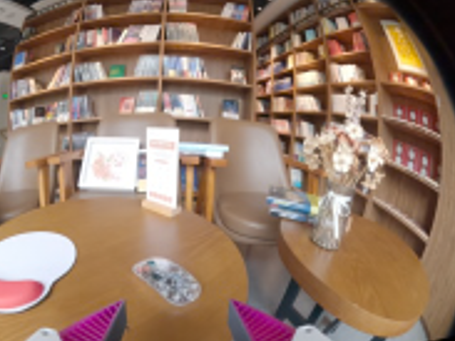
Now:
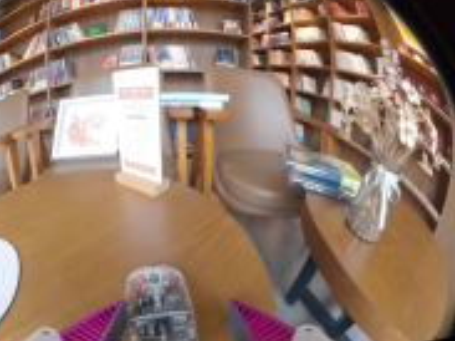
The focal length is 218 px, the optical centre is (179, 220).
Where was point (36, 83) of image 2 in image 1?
[58, 114]
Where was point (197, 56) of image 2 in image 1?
[206, 105]
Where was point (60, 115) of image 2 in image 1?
[88, 150]
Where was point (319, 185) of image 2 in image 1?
[292, 213]
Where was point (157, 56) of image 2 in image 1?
[170, 103]
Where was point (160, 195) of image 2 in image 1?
[174, 217]
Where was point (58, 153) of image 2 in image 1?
[84, 182]
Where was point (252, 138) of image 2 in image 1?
[248, 182]
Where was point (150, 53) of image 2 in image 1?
[164, 100]
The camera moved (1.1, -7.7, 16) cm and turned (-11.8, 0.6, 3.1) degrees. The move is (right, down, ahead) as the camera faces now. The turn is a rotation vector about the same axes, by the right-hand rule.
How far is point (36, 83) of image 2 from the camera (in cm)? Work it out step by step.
In image 1: (58, 114)
Lens distortion: too large to triangulate
Estimated depth ~ 136.6 cm
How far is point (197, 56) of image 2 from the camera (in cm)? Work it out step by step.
In image 1: (206, 105)
Lens distortion: too large to triangulate
Estimated depth ~ 158.3 cm
